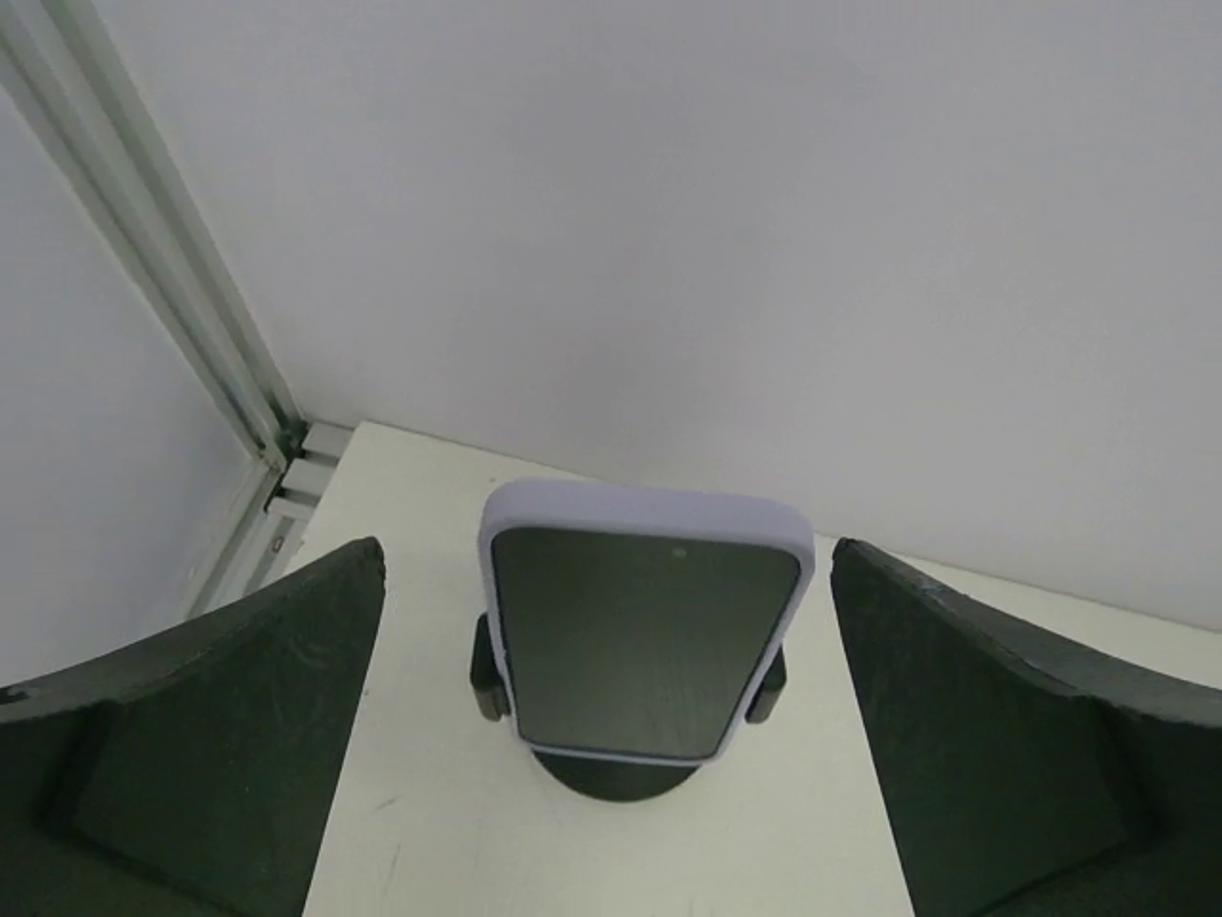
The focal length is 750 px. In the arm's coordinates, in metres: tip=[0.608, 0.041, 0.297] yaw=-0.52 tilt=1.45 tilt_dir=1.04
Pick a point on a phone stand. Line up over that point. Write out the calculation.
Phone stand: at (615, 774)
Spot straight below the gripper: (583, 706)
Offset right in the image ≈ 0.022 m
Offset up in the image ≈ 0.007 m (measured in the arm's xy plane; from this camera angle, the point appears below the landing spot)
Image right, in the arm's axes = (cos(yaw), sin(yaw)) = (cos(-0.52), sin(-0.52)) = (0.868, -0.497)
Image up, in the arm's axes = (-sin(yaw), cos(yaw)) = (0.497, 0.868)
Move = offset right · image right + offset up · image up = 0.022 · (0.868, -0.497) + 0.007 · (0.497, 0.868) = (0.023, -0.005) m
Target = tip + move = (0.608, 0.041) + (0.023, -0.005) = (0.631, 0.036) m
Distance to move = √(0.023² + (-0.005)²) = 0.024 m
Lined up already (within 0.02 m)? 0.024 ≥ 0.02, so no
